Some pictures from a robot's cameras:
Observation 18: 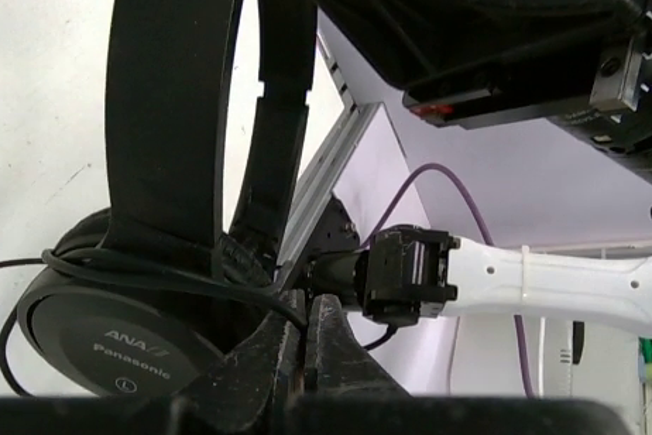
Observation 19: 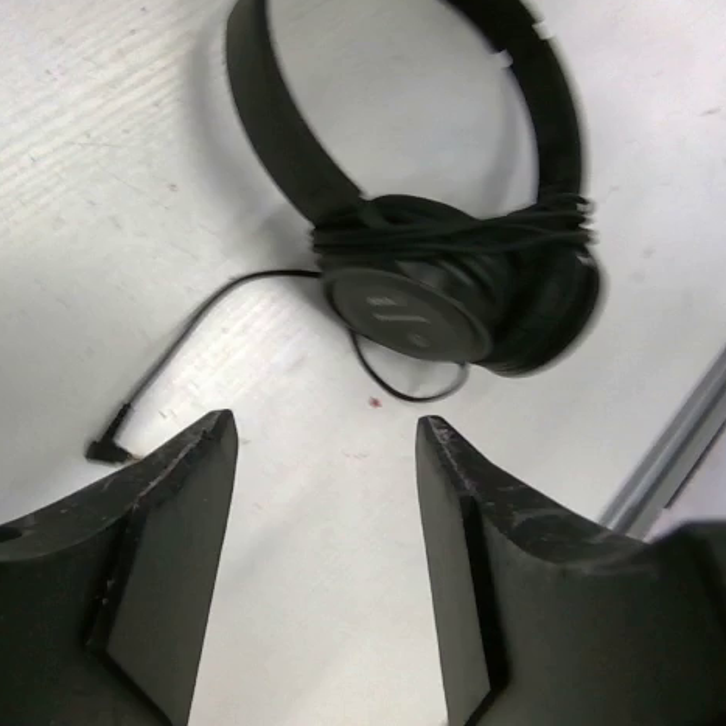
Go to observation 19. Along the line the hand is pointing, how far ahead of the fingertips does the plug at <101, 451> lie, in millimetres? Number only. 27
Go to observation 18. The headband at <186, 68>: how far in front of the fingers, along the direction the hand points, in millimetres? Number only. 21
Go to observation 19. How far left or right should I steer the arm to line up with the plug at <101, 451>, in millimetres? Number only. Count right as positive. -80
